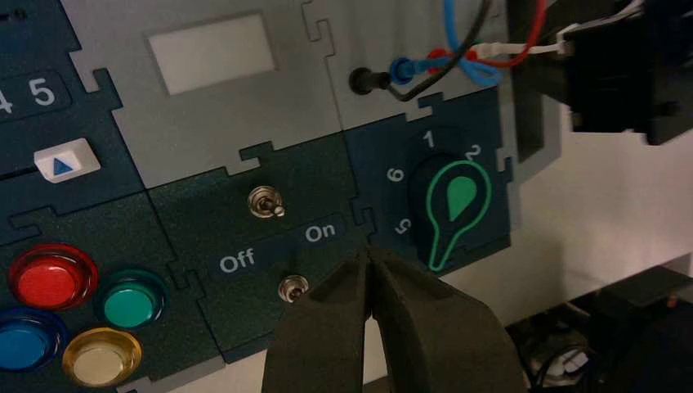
The span of the top switch from edge to edge is 18 mm.
Along the camera's viewing axis, the top switch is 181 mm out.
Along its longest axis, the pale label plate measures 49 mm.
The z-distance from the camera to the green knob is 193 mm.
